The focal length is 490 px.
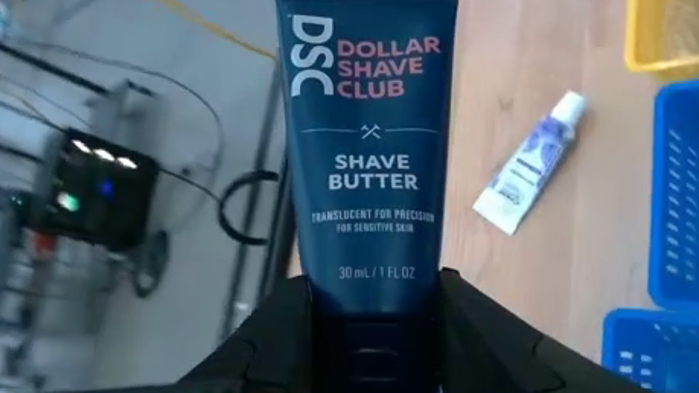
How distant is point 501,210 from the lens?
1.143 feet

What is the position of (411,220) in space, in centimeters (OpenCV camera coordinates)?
(1.2, 0.5, 10.0)

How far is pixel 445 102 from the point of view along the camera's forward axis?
0.11m

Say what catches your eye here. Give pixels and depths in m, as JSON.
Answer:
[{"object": "dark shave-butter tube", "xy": [366, 153], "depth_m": 0.105}]

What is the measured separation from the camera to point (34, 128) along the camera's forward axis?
2.65m

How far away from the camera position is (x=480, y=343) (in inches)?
2.91

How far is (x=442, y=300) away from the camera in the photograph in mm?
93

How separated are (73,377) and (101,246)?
74.5 centimetres

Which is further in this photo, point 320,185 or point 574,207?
point 574,207

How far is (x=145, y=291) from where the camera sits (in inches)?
89.86

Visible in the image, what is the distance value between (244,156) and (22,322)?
1612 mm

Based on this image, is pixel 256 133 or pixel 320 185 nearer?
pixel 320 185

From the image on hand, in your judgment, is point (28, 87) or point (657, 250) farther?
point (28, 87)

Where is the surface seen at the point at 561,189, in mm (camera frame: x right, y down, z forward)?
(140, -4, 332)

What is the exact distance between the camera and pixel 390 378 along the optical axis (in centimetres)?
8.9

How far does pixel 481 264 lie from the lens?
1.157 ft

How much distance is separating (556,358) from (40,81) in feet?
12.36

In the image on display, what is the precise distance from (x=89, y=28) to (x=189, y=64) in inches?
74.27
